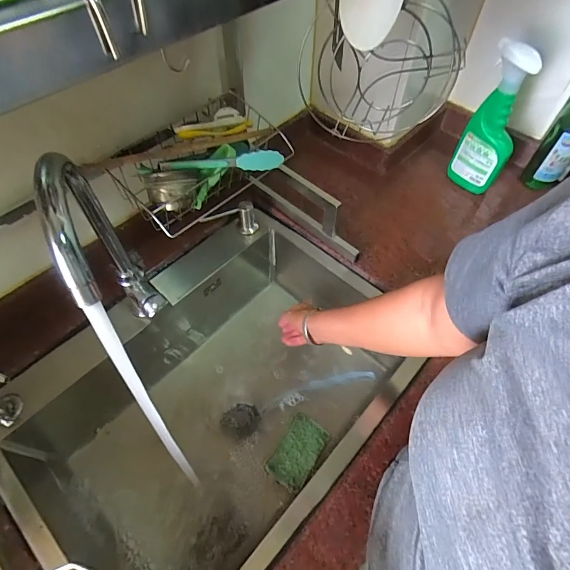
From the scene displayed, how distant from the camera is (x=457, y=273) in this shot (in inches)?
13.45

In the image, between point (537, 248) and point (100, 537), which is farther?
point (100, 537)

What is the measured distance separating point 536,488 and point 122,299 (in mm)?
624

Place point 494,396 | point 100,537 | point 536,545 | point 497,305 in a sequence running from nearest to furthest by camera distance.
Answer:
point 536,545 → point 494,396 → point 497,305 → point 100,537

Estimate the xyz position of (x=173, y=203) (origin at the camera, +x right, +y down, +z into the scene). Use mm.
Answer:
(-162, -118, 541)

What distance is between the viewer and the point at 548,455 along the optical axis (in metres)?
0.179

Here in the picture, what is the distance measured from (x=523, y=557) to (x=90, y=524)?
62.1 cm

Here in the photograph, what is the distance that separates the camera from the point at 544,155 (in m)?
0.731

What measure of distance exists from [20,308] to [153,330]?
8.05 inches

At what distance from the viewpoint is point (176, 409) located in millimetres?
670

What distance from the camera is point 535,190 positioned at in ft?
2.589

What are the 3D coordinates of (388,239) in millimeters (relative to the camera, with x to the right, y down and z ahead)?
(206, -91, 740)

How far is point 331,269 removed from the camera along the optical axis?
70.5 centimetres

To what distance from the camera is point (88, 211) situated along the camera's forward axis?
450 mm

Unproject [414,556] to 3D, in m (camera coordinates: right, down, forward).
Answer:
(0.093, 0.195, 0.268)

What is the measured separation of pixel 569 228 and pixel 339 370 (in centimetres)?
54.6

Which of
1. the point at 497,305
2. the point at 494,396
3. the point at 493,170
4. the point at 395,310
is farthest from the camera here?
the point at 493,170

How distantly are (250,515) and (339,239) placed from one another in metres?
0.473

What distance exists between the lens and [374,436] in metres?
0.522

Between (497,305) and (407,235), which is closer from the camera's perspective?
(497,305)

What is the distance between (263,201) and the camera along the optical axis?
2.506 ft

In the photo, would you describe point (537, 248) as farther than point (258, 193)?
No

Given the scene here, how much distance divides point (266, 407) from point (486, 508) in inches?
20.44
